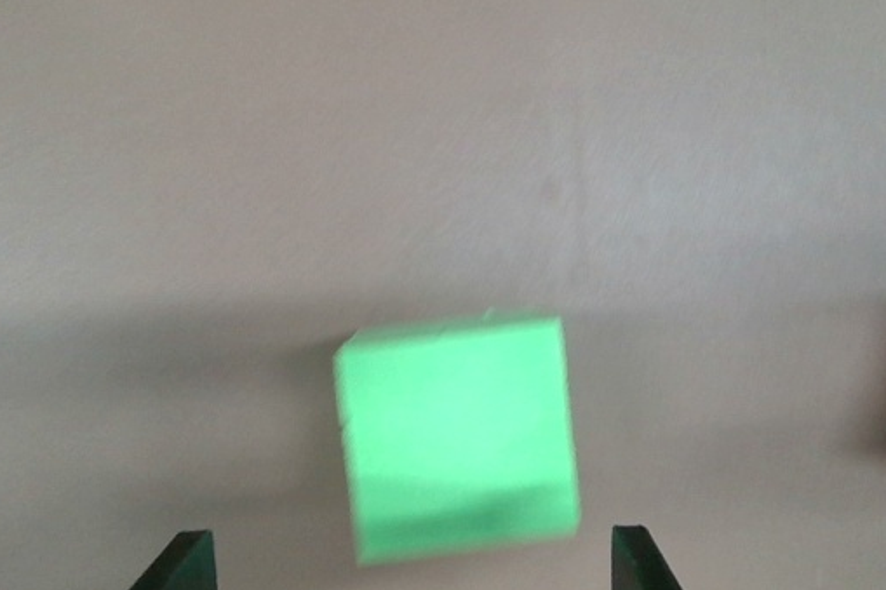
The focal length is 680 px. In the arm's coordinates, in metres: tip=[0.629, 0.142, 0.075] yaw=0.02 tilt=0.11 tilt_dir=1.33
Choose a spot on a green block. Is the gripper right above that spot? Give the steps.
Green block: pixel (455, 430)
Going straight down, the gripper lands at: (416, 512)
Gap right in the picture: about 0.011 m
Gap up in the picture: about 0.022 m
Picture right, in the arm's axes = (cos(yaw), sin(yaw)) = (cos(0.02), sin(0.02)) = (1.000, 0.020)
Picture up, in the arm's axes = (-sin(yaw), cos(yaw)) = (-0.020, 1.000)
Move = gap right * picture right + gap up * picture up = 0.011 * (1.000, 0.020) + 0.022 * (-0.020, 1.000) = (0.011, 0.022) m
New position = tip + move = (0.629, 0.142) + (0.011, 0.022) = (0.640, 0.164) m
Length of the move = sqrt(0.011^2 + 0.022^2) = 0.025 m
Lined up (within 0.02 m)? 0.025 >= 0.02, so no
